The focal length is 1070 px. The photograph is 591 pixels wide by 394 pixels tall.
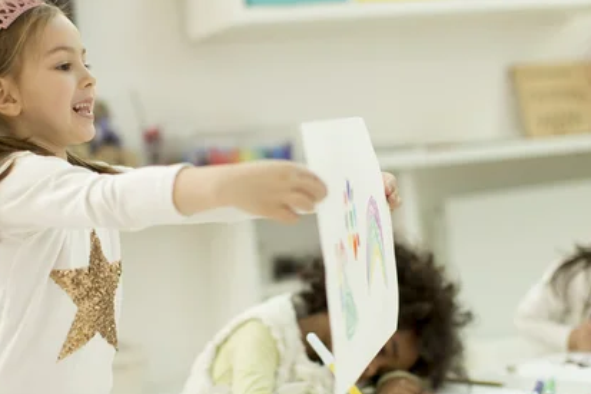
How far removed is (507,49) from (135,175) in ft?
8.68

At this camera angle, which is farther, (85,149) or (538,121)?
(538,121)

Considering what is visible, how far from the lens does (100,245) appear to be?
138 centimetres

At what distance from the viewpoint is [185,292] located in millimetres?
3027

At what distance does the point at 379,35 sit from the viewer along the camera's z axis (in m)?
3.32

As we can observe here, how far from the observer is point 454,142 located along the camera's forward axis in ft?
10.9

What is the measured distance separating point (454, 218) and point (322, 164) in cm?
224

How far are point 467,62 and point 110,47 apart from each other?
1176 mm

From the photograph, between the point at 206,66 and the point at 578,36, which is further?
the point at 578,36

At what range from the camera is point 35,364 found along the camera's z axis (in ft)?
4.24

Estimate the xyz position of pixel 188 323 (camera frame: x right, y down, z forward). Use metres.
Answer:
(-0.31, 0.36, 3.03)

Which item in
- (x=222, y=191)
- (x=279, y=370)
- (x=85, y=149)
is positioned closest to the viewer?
(x=222, y=191)

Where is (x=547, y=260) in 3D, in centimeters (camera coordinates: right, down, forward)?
(82, 21, 349)

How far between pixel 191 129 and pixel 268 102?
0.85 ft

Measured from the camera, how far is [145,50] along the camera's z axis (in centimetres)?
299

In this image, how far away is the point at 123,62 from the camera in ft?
9.71

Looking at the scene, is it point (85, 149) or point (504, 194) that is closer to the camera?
point (85, 149)

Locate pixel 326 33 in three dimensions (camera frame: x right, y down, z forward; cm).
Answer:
(10, -49, 323)

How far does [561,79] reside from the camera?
3522mm

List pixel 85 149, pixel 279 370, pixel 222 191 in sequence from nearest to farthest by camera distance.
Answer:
1. pixel 222 191
2. pixel 279 370
3. pixel 85 149

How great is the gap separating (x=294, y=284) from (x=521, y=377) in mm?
1153

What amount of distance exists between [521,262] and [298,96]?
3.00 feet

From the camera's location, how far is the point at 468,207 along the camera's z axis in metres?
3.34
